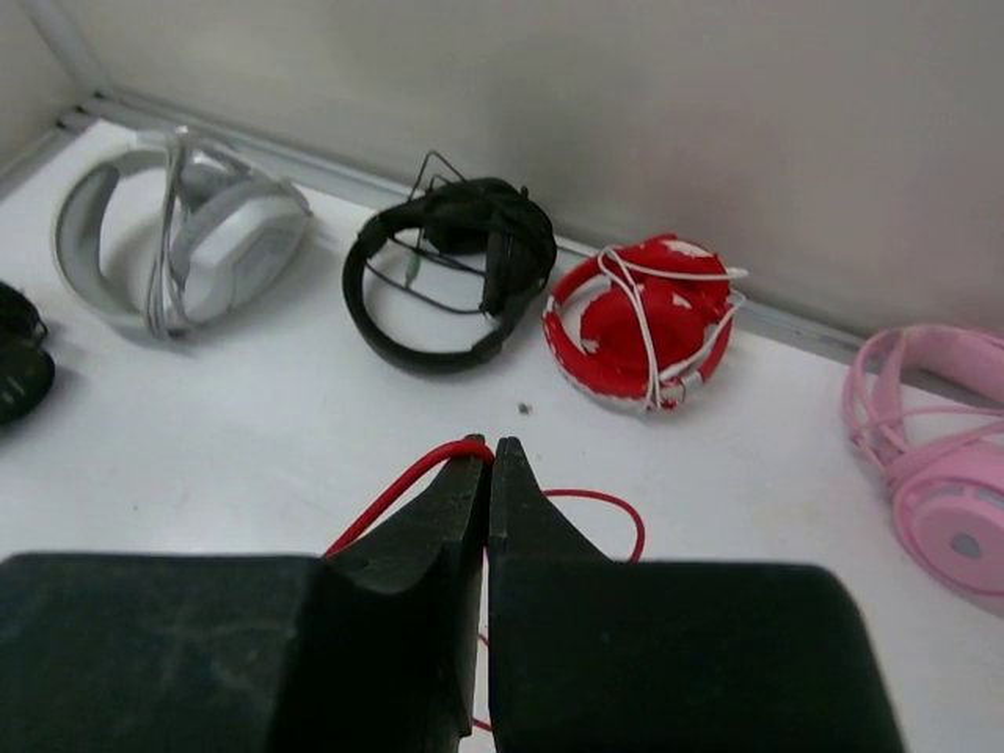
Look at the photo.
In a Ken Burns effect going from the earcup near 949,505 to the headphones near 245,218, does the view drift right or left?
left
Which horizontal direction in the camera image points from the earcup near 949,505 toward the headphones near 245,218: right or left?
left
